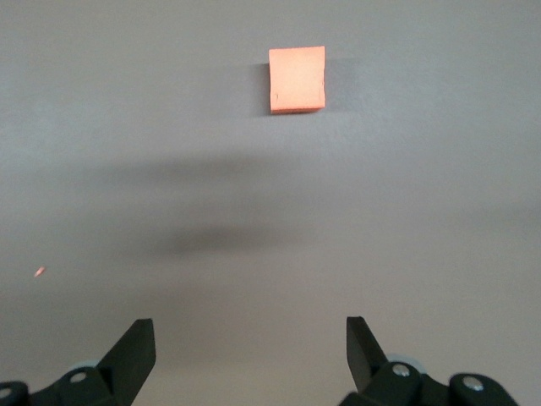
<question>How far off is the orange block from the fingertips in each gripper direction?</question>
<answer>4 centimeters right / 19 centimeters up / 23 centimeters forward</answer>
